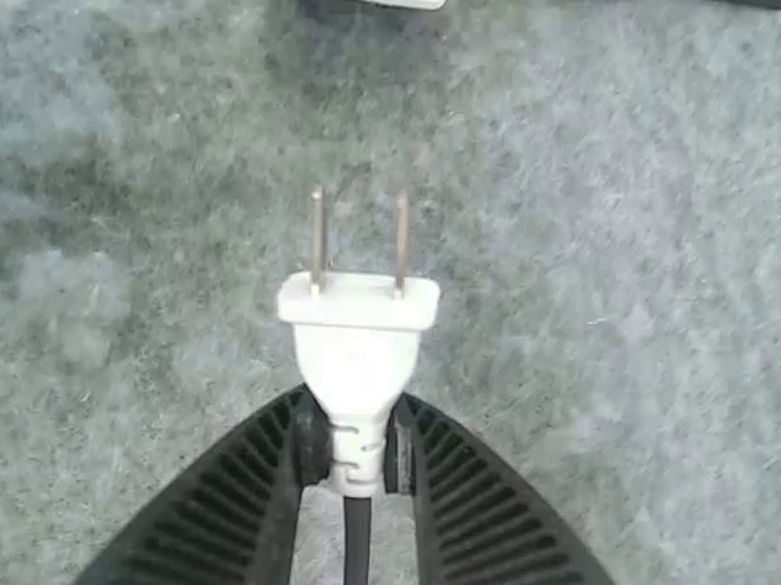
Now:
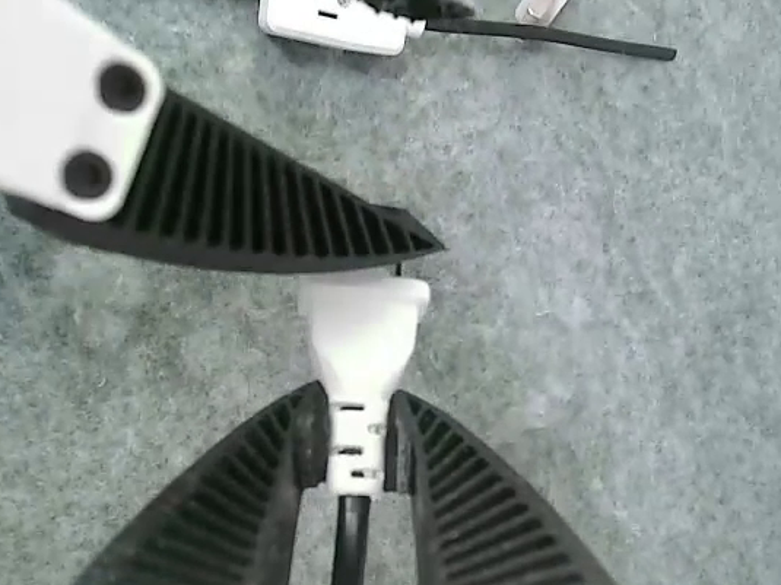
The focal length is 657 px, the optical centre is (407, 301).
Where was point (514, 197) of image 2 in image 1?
[571, 184]
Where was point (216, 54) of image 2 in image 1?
[219, 8]
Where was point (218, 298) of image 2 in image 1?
[216, 302]
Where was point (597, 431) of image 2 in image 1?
[648, 454]
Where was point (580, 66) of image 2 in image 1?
[666, 18]
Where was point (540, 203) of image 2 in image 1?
[603, 190]
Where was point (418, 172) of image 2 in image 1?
[457, 154]
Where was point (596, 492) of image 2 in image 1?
[642, 521]
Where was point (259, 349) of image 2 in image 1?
[263, 360]
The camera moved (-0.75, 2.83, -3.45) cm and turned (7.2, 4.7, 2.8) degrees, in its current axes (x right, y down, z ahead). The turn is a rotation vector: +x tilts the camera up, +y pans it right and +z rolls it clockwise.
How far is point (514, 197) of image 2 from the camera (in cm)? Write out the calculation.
Same point in image 1: (571, 184)
Lens distortion: small
With the camera's turn undone = (571, 184) rotated by (-7.2, -4.7, -2.8) degrees = (509, 263)
Disparity in y = 263 - 197 = 66 px
Pixels from centre = 263 - 301 = -38 px
Depth = (focal length * move down - pixels from centre * move ahead) / disparity = (657 * 2.83 - (-38) * (-3.45)) / 66 = (1859.31 - 131.1) / 66 = 1728.21 / 66 = 26.2 cm
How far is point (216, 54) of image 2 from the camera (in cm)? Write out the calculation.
Same point in image 1: (219, 8)
Lens distortion: small
With the camera's turn undone = (219, 8) rotated by (-7.2, -4.7, -2.8) degrees = (157, 106)
Disparity in x = 157 - 216 = -59 px
Pixels from centre = 157 - 407 = -250 px
Depth = (focal length * move right - pixels from centre * move ahead) / disparity = (657 * (-0.75) - (-250) * (-3.45)) / (-59) = (-492.75 - 862.5) / (-59) = -1355.25 / (-59) = 23.0 cm
